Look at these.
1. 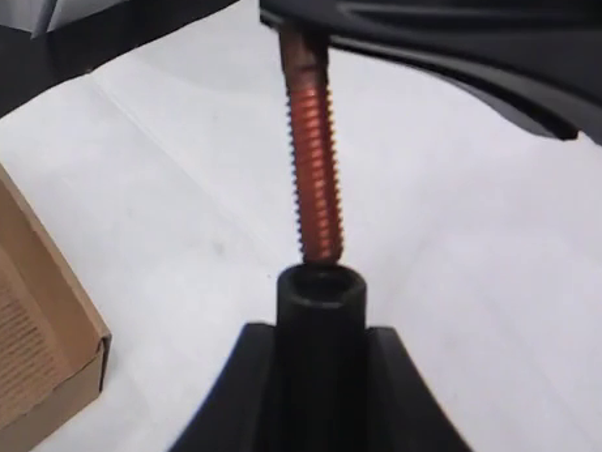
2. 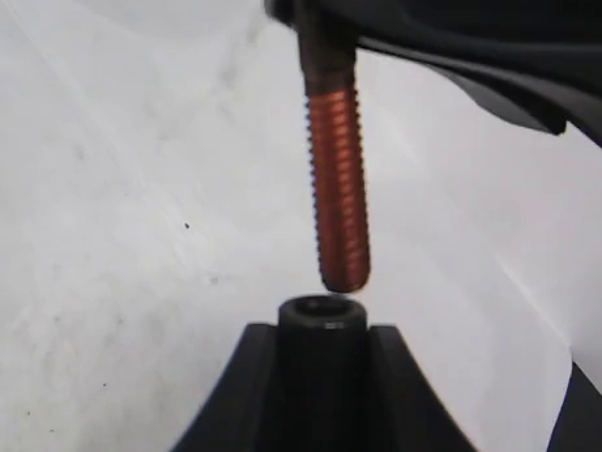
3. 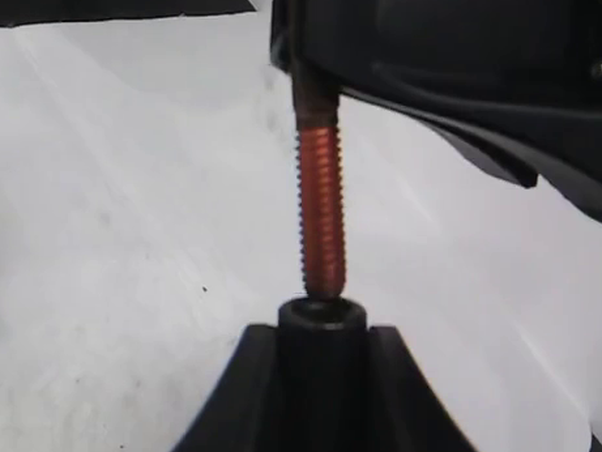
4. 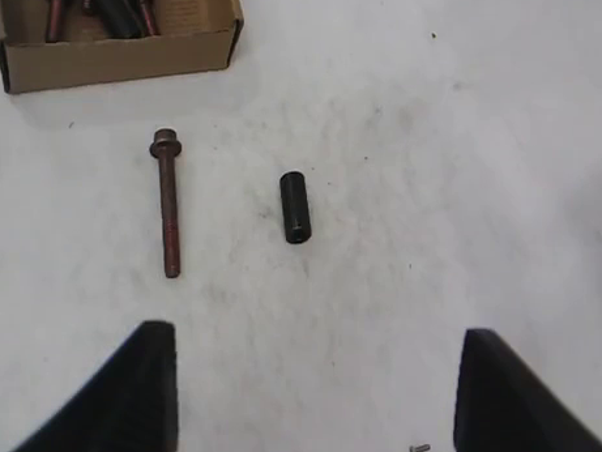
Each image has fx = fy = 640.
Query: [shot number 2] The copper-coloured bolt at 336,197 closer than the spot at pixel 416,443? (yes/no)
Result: no
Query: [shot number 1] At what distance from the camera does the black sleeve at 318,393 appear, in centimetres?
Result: 10.4
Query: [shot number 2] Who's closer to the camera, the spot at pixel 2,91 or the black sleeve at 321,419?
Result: black sleeve at 321,419
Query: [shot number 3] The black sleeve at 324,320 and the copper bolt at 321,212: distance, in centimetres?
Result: 1.9
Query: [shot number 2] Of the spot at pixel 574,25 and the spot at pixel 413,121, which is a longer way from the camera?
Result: spot at pixel 413,121
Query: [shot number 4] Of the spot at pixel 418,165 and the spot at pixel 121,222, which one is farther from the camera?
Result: spot at pixel 418,165
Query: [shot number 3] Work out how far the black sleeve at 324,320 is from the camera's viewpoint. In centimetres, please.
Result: 10.3
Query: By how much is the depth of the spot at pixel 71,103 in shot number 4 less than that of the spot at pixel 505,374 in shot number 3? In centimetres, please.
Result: 11.9
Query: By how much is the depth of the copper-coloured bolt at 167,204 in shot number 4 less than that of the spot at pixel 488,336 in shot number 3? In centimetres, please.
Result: 16.5
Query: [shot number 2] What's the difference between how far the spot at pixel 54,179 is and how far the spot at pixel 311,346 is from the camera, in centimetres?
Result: 26.1
